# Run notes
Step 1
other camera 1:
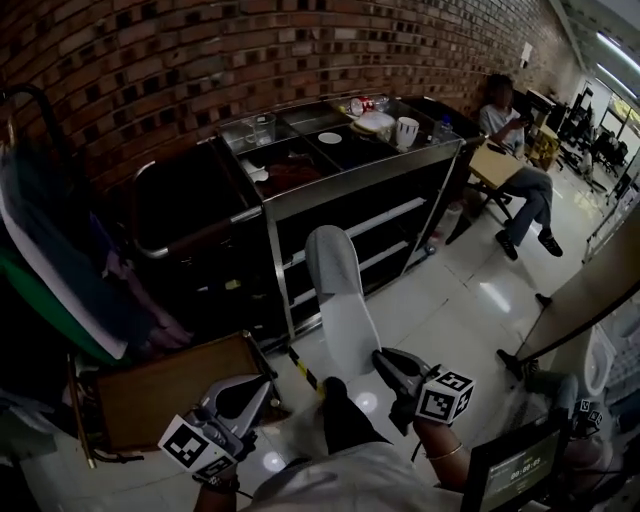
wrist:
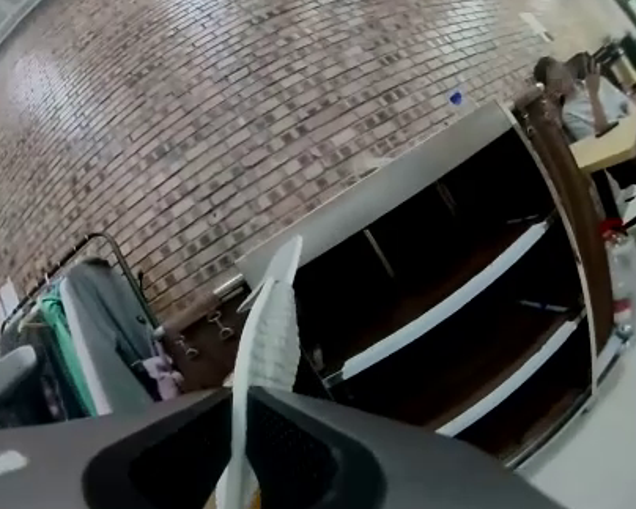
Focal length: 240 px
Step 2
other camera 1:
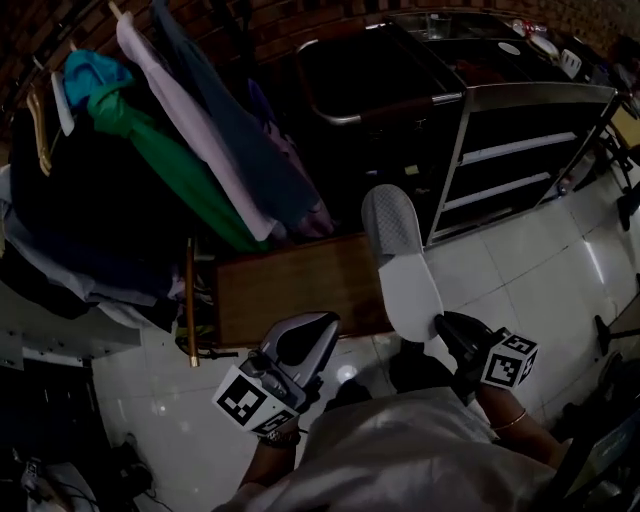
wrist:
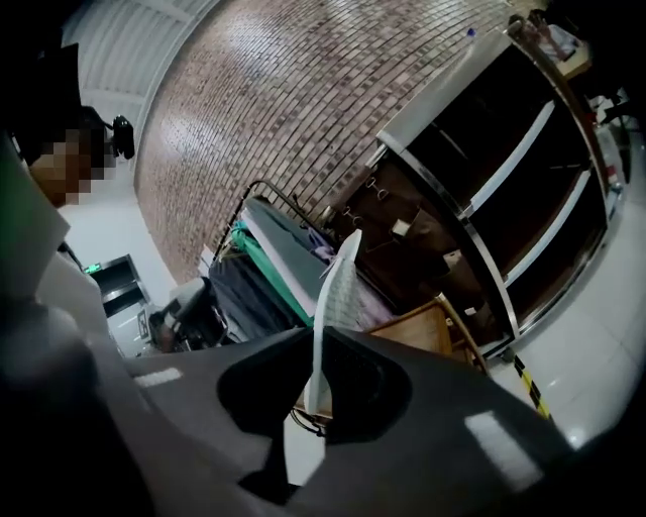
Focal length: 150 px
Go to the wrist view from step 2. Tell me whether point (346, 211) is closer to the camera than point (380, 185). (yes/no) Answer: no
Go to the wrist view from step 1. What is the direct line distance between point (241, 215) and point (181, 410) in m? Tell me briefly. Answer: Close to 0.919 m.
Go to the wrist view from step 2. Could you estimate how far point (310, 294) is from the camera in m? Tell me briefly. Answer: Around 0.489 m.
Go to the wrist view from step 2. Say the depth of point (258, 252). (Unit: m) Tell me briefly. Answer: 0.596 m, roughly.
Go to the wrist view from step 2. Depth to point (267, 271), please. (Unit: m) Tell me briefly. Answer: Looks like 0.587 m.
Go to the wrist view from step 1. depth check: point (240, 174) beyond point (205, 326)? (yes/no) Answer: yes
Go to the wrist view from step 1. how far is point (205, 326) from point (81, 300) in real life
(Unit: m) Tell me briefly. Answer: Best guess: 0.403 m.
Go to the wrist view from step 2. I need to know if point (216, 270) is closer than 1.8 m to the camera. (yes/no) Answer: yes
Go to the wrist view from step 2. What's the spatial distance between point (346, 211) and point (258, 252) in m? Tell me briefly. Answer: Close to 0.383 m.
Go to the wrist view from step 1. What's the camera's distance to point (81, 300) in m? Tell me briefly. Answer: The camera is 0.442 m from point (81, 300).
